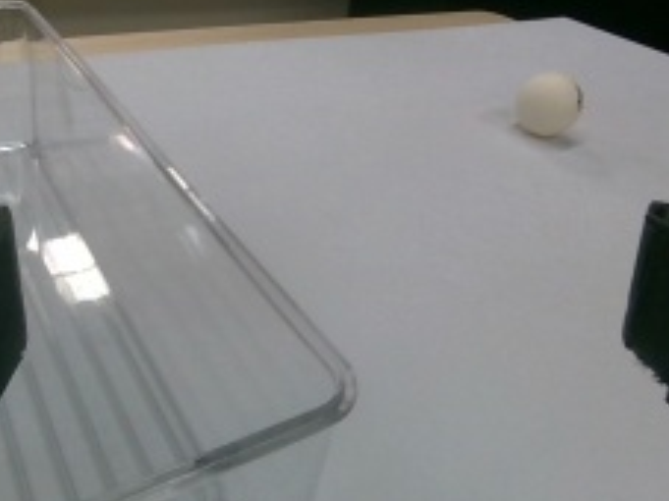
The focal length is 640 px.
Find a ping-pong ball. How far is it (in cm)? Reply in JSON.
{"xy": [552, 98], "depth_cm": 38.5}
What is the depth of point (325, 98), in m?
0.420
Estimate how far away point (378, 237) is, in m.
0.289
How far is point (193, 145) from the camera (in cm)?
34.5
